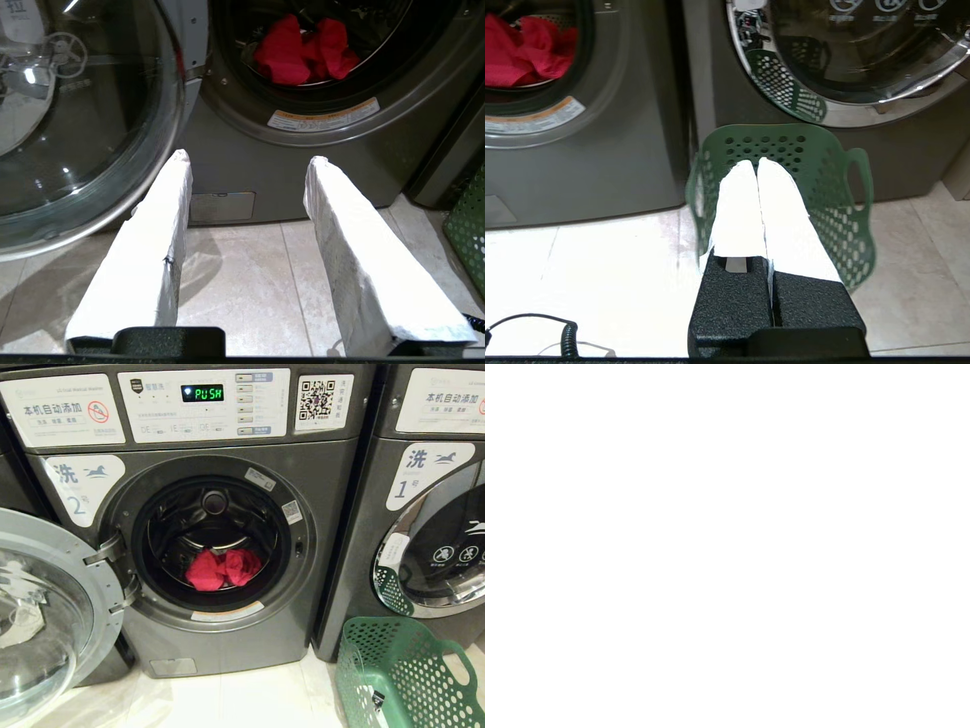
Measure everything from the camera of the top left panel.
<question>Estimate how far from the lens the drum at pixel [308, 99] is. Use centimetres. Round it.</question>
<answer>71 cm.</answer>
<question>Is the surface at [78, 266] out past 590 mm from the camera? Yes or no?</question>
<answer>Yes.</answer>
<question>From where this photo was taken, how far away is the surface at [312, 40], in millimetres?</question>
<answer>730 mm.</answer>
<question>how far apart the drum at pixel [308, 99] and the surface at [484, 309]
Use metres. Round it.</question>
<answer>0.64 m.</answer>
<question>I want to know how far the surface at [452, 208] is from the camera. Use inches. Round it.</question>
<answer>38 in.</answer>
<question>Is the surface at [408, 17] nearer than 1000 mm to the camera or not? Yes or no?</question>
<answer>Yes.</answer>
